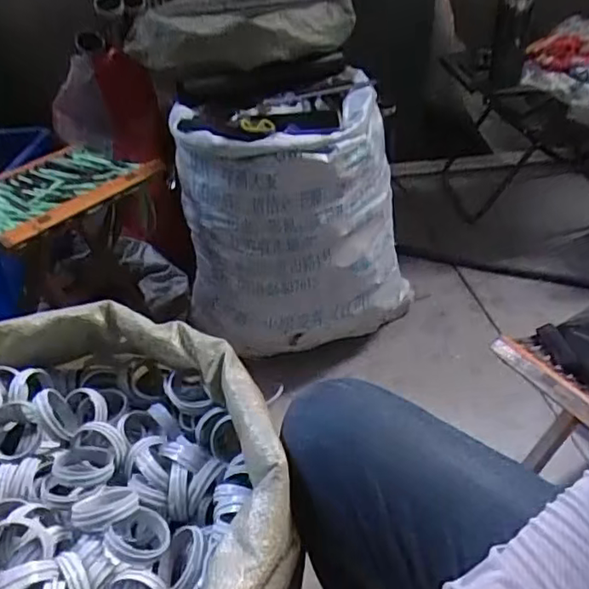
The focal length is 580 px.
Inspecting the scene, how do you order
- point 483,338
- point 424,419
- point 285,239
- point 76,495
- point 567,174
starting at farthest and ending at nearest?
point 567,174 → point 483,338 → point 285,239 → point 76,495 → point 424,419

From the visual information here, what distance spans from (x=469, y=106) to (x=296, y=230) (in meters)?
1.042

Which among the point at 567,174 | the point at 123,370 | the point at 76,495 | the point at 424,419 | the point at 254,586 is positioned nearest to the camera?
the point at 254,586

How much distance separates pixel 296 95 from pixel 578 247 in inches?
31.61

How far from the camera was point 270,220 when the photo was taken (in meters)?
0.967

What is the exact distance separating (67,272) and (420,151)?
1064mm

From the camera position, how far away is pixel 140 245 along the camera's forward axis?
1304 millimetres

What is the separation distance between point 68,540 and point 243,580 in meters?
0.198

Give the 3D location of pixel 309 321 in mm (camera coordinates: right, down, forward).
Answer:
(29, 51, 1112)

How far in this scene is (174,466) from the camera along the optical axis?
1.858ft

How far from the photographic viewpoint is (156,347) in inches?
24.88

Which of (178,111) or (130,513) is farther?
(178,111)

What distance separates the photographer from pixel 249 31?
1.053 meters

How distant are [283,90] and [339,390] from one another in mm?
719

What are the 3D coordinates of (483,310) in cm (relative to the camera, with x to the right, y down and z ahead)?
(42.5, 3.5, 129.9)

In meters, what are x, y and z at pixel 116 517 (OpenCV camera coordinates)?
(-0.166, 0.207, 0.538)

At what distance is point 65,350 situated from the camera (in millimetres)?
670

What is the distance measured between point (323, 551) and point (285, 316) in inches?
23.94

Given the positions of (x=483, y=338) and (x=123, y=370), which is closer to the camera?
(x=123, y=370)

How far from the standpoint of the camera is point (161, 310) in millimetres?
1174

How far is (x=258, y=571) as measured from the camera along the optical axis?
0.434m

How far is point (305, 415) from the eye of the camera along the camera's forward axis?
506mm

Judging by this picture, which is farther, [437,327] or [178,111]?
[437,327]
